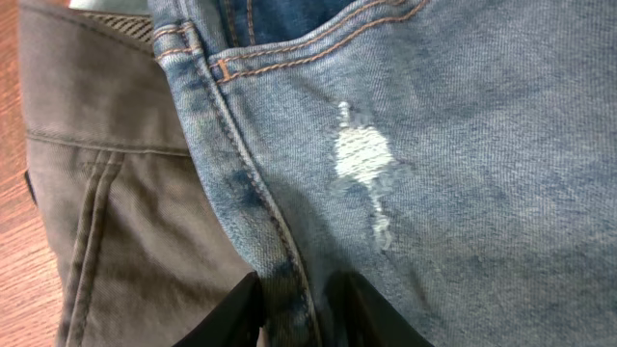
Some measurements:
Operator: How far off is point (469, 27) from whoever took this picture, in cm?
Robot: 8.9
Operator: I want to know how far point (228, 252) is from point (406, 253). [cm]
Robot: 5.1
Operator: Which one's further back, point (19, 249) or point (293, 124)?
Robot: point (19, 249)
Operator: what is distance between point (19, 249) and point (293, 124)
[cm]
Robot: 16.1
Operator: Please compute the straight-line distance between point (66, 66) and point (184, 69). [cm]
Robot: 3.5
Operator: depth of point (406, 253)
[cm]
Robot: 8.6
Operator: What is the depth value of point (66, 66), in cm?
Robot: 9.4
